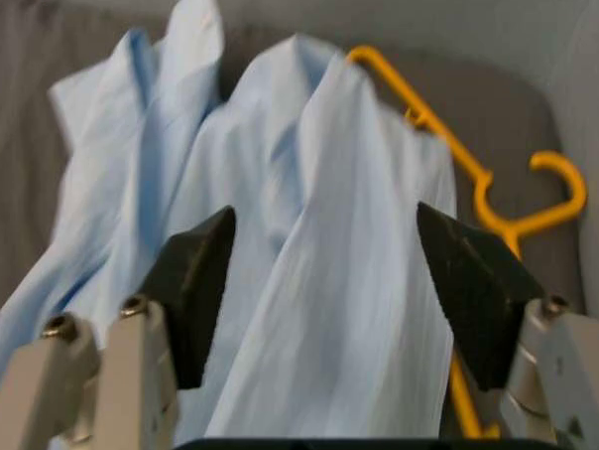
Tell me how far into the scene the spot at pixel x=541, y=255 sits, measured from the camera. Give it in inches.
The depth is 12.6 inches.
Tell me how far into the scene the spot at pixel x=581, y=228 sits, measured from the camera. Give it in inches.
The depth is 12.6 inches.
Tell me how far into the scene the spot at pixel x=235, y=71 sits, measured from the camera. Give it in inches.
The depth is 17.9 inches.
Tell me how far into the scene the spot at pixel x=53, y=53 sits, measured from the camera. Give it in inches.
The depth is 19.4 inches.
